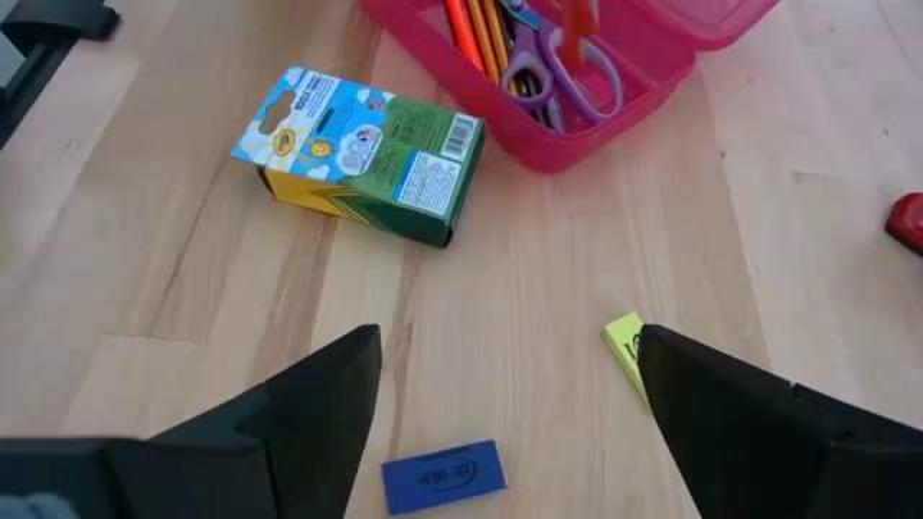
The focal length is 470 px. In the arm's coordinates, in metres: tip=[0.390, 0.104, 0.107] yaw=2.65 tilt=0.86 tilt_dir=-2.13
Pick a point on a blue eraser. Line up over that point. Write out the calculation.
Blue eraser: at (443, 473)
Spot straight below the gripper: (465, 424)
Error right in the image ≈ -0.009 m
Error up in the image ≈ -0.021 m
Image right, in the arm's axes = (cos(yaw), sin(yaw)) = (cos(2.65), sin(2.65)) = (-0.882, 0.472)
Image up, in the arm's axes = (-sin(yaw), cos(yaw)) = (-0.472, -0.882)
Move = error right * image right + error up * image up = -0.009 * (-0.882, 0.472) + (-0.021) * (-0.472, -0.882) = (0.018, 0.014) m
New position = tip + move = (0.390, 0.104) + (0.018, 0.014) = (0.408, 0.118) m
Distance to move = sqrt(0.018^2 + 0.014^2) = 0.023 m
Already lined up (within 0.02 m)? 0.023 >= 0.02, so no
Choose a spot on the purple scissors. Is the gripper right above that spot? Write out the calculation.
Purple scissors: at (555, 72)
Spot straight below the gripper: (465, 424)
Error right in the image ≈ 0.055 m
Error up in the image ≈ 0.210 m
Image right, in the arm's axes = (cos(yaw), sin(yaw)) = (cos(2.65), sin(2.65)) = (-0.882, 0.472)
Image up, in the arm's axes = (-sin(yaw), cos(yaw)) = (-0.472, -0.882)
Move = error right * image right + error up * image up = 0.055 * (-0.882, 0.472) + 0.210 * (-0.472, -0.882) = (-0.148, -0.159) m
New position = tip + move = (0.390, 0.104) + (-0.148, -0.159) = (0.242, -0.055) m
Distance to move = sqrt((-0.148)^2 + (-0.159)^2) = 0.217 m
Lined up (within 0.02 m)? 0.217 >= 0.02, so no
